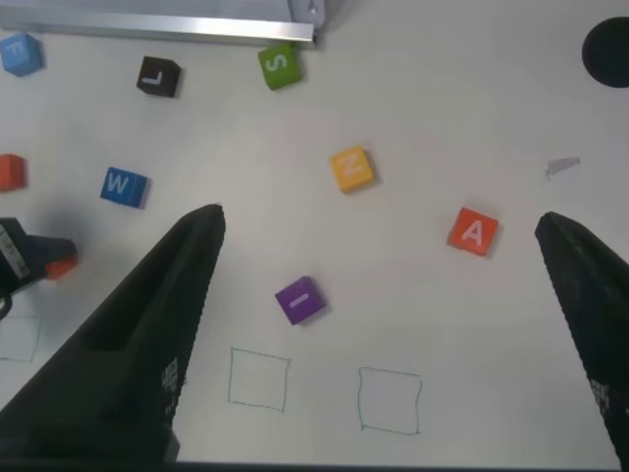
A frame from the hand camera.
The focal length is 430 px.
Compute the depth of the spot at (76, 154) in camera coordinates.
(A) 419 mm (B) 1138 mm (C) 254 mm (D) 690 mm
A
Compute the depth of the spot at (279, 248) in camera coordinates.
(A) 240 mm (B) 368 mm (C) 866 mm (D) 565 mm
B
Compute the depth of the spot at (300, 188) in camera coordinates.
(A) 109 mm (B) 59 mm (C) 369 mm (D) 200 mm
C
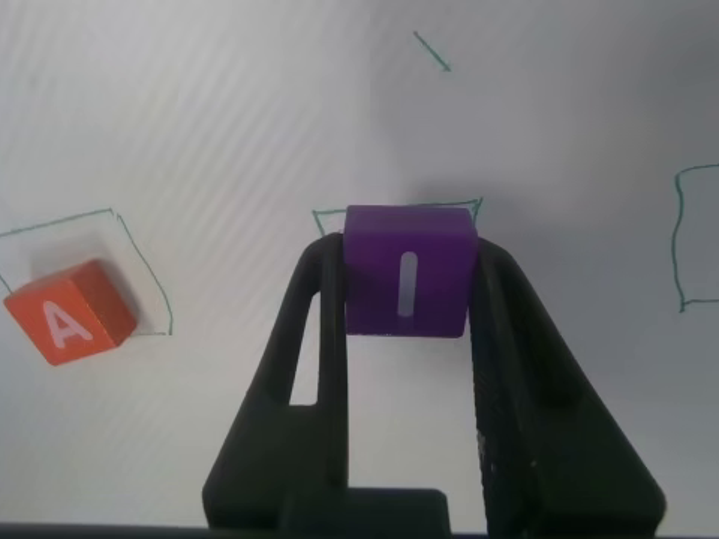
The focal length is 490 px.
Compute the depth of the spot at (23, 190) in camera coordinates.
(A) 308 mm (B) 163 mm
B
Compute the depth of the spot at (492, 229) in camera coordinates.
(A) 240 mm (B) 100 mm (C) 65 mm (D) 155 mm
D
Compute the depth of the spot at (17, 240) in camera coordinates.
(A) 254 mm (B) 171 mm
B
